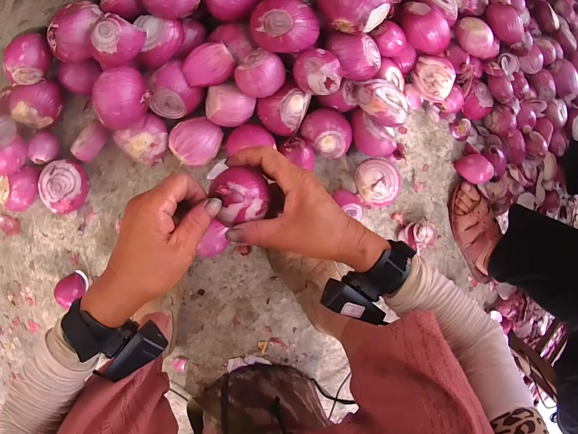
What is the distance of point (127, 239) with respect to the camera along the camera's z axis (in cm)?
21.8

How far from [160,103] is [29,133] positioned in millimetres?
258

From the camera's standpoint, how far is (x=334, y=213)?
0.27 m

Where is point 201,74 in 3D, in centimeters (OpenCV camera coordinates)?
(-10.7, -18.9, 36.6)

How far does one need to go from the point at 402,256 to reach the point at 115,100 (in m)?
0.35

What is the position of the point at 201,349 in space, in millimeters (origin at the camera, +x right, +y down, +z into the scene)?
(-158, 247, 526)

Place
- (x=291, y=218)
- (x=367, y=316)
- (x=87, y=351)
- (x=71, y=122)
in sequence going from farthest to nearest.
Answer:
(x=71, y=122) → (x=367, y=316) → (x=291, y=218) → (x=87, y=351)

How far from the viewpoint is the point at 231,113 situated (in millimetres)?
392

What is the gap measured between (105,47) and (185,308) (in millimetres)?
431

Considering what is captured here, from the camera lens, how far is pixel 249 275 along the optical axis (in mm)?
517

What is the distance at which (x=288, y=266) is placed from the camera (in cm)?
47.4

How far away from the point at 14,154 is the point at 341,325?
0.55 metres

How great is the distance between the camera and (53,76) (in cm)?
32.3

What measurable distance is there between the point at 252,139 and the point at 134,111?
159mm

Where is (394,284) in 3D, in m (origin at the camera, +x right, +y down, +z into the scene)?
(0.104, 0.063, 0.285)

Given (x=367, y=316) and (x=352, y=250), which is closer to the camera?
(x=352, y=250)

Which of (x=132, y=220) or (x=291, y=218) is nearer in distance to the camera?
(x=132, y=220)

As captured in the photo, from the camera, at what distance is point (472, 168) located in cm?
52.7

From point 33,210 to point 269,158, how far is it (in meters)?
0.45

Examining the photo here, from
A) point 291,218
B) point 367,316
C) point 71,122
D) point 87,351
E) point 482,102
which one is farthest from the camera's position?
point 482,102

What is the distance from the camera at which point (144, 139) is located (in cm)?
38.8

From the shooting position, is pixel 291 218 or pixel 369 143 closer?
pixel 291 218

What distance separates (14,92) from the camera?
292 millimetres
